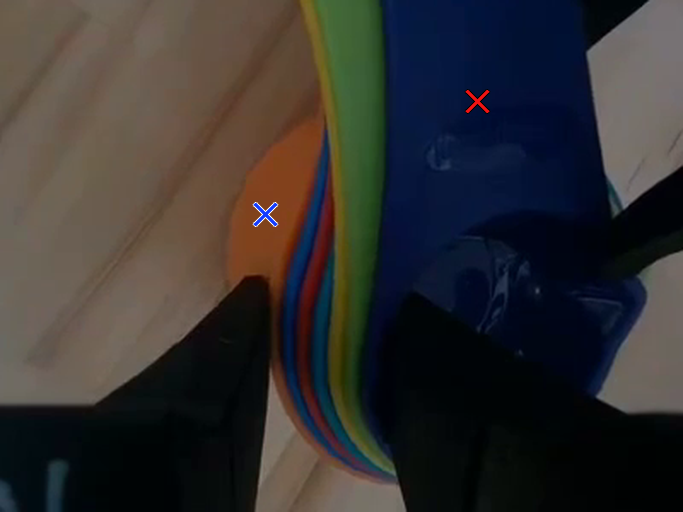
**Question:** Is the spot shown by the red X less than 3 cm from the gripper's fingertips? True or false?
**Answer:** false

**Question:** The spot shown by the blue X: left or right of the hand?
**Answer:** left

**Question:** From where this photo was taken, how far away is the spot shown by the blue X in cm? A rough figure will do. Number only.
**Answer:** 12

